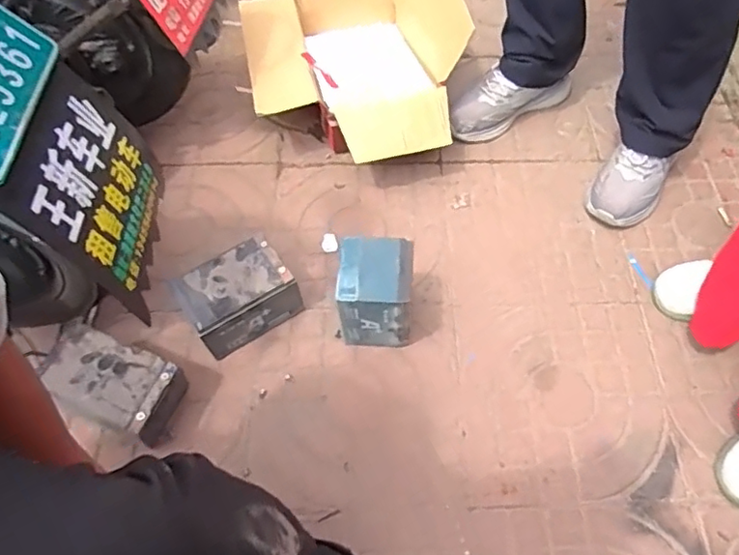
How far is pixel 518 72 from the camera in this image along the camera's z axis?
1010 mm

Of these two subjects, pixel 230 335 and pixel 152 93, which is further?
pixel 152 93

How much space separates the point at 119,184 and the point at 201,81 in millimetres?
636

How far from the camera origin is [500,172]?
104.5 centimetres

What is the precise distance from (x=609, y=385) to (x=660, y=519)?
0.186 metres

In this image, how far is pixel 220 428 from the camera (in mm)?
825

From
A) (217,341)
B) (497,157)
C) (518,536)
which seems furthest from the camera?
(497,157)

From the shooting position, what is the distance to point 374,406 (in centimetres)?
83.5

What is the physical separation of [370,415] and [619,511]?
0.357m

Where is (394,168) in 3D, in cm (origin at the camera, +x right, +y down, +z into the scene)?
(4.8, -20.2, 106.1)

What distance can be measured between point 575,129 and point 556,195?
0.186 meters

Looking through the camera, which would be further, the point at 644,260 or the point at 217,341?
the point at 644,260

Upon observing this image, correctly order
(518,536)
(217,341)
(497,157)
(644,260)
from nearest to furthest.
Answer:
(518,536) < (217,341) < (644,260) < (497,157)

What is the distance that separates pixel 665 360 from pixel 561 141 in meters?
0.460

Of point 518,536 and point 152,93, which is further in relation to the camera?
point 152,93

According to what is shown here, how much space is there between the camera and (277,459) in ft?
2.618

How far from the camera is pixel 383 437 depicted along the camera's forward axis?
31.92 inches

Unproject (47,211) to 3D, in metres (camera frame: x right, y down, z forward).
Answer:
(-0.291, -0.060, 0.544)

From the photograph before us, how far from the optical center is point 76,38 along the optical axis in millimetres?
856

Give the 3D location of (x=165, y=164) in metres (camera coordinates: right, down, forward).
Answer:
(-0.369, -0.205, 1.072)

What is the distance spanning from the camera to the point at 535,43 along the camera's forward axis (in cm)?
96.2

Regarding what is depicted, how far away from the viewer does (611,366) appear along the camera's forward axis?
0.842 meters

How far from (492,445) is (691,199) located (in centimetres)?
58.7
